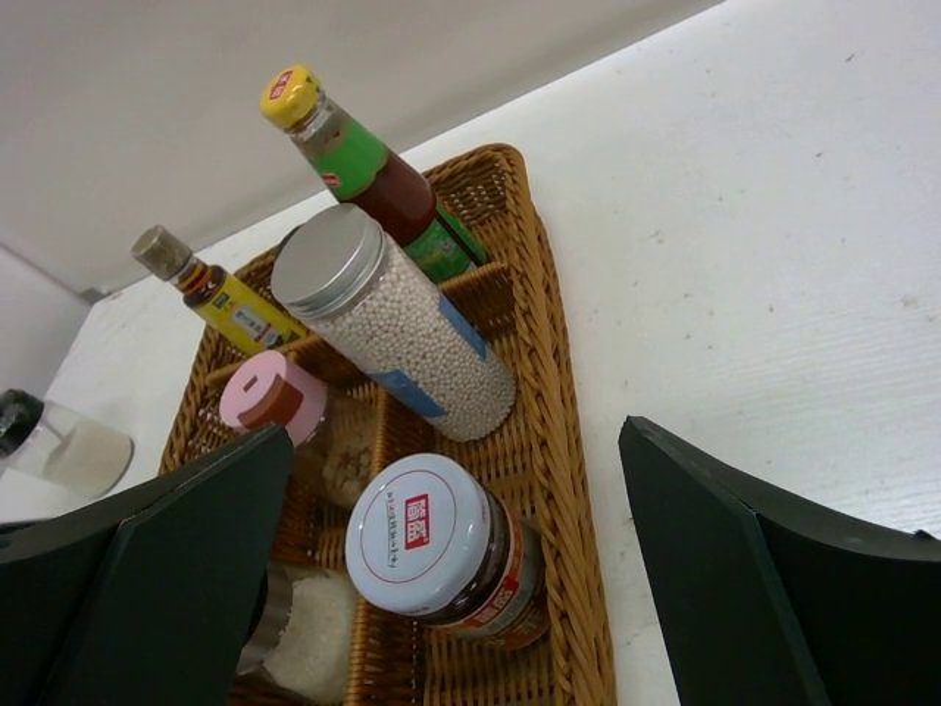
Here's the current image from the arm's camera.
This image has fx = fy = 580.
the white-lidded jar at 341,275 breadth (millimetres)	55
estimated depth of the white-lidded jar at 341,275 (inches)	9.7
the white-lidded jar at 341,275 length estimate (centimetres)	15.7
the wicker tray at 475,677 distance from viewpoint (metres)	0.278
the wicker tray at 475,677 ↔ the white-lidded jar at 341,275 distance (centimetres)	20.0
